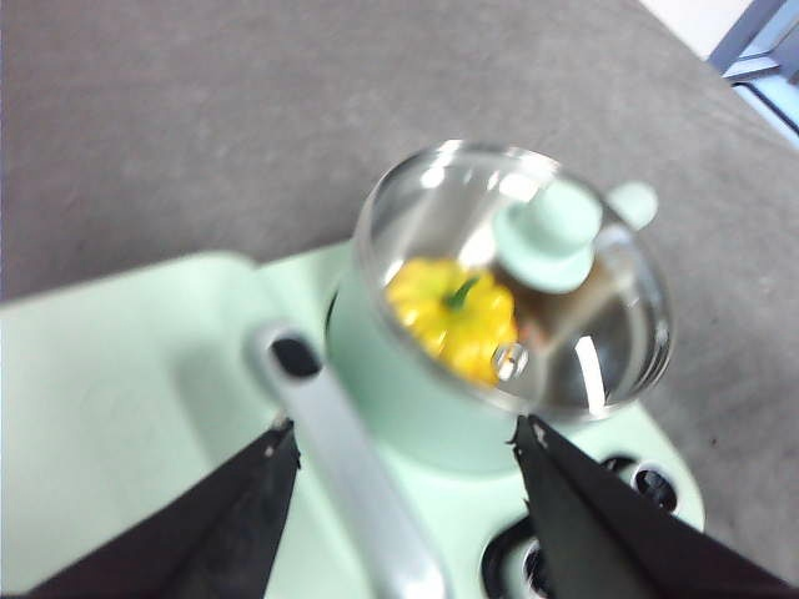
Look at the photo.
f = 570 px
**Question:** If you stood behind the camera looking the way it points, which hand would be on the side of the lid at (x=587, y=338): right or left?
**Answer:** right

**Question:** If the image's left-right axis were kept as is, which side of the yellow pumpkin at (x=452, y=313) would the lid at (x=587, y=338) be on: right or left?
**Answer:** right

